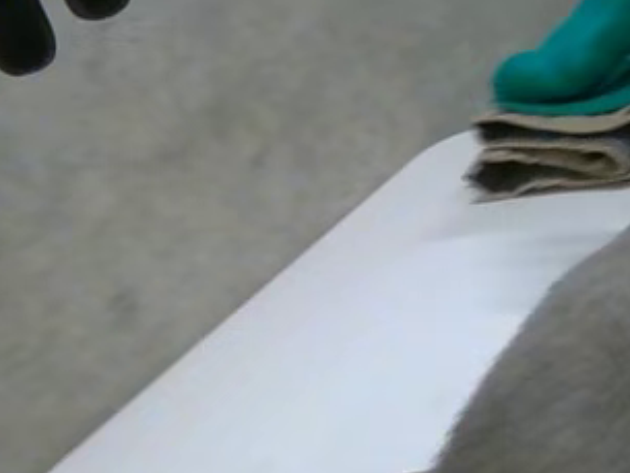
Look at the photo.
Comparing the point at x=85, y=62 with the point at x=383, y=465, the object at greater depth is the point at x=85, y=62.
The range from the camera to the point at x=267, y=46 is 839 millimeters.
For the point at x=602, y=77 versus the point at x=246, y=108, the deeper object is the point at x=246, y=108.
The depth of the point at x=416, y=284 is 610 millimeters.
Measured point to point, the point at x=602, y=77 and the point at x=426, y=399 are 286 millimeters apart.
